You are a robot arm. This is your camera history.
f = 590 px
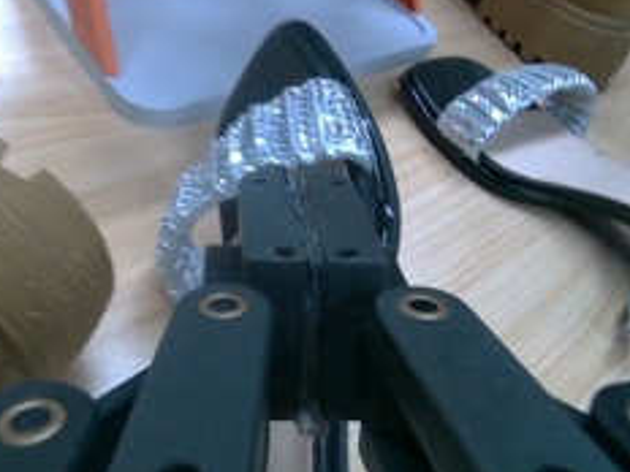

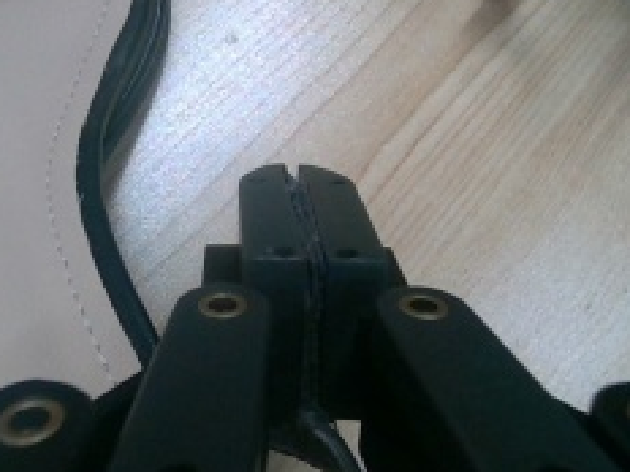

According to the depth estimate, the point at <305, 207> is 100 mm from the camera.
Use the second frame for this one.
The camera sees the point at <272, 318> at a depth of 75 mm.
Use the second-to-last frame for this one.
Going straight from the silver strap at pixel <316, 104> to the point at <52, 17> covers 203 mm.
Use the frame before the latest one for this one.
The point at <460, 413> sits 61 mm from the camera.
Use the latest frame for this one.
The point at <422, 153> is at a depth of 147 mm.
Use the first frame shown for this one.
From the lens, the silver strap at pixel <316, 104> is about 179 mm away.
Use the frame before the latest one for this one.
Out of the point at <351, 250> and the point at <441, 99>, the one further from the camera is the point at <441, 99>.
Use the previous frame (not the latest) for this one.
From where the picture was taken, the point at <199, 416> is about 58 mm away.
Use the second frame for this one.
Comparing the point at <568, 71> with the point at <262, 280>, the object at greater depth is the point at <568, 71>.
